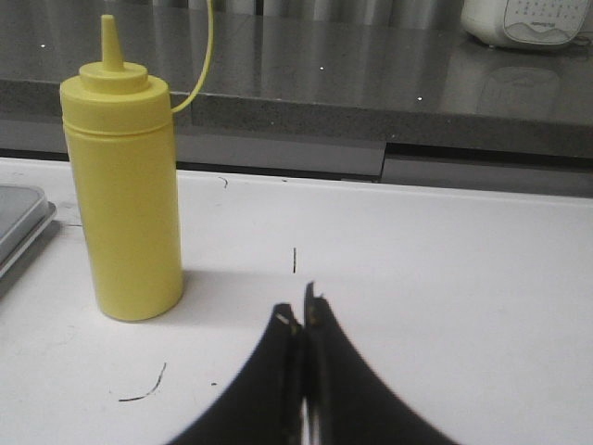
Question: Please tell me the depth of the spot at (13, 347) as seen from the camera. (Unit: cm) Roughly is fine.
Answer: Looking through the camera, the spot at (13, 347) is about 30 cm away.

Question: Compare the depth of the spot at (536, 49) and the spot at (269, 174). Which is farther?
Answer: Of the spot at (536, 49) and the spot at (269, 174), the one sitting further away is the spot at (536, 49).

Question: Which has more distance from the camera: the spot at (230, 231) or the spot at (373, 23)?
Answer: Between the spot at (373, 23) and the spot at (230, 231), the one lying at greater depth is the spot at (373, 23).

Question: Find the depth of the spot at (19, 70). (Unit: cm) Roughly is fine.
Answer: The z-distance from the camera to the spot at (19, 70) is 52 cm.

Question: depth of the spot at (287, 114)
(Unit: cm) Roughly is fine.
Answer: The z-distance from the camera to the spot at (287, 114) is 51 cm.

